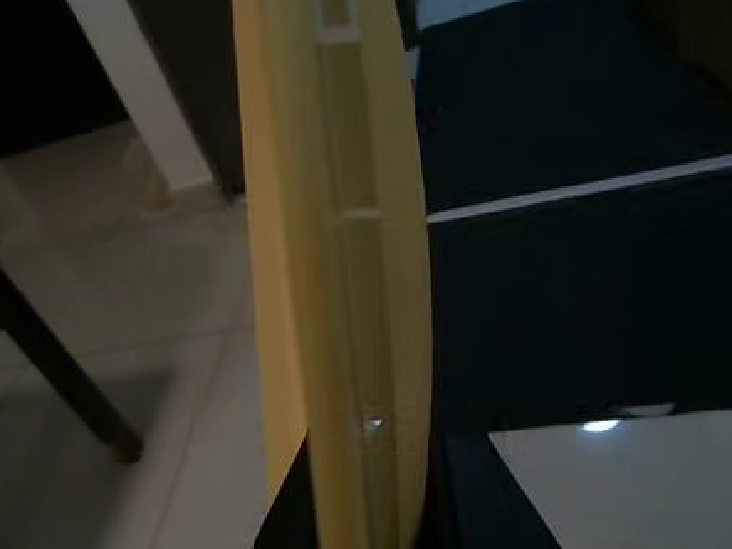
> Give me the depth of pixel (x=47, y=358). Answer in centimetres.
Approximately 98.5 centimetres.
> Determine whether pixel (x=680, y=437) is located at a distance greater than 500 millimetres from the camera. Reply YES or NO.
YES.
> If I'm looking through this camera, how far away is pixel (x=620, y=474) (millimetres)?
Approximately 876 millimetres.
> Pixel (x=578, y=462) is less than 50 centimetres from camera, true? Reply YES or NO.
NO.
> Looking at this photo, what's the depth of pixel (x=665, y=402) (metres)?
Approximately 0.933 metres.
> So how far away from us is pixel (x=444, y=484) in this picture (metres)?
Approximately 0.078 metres.
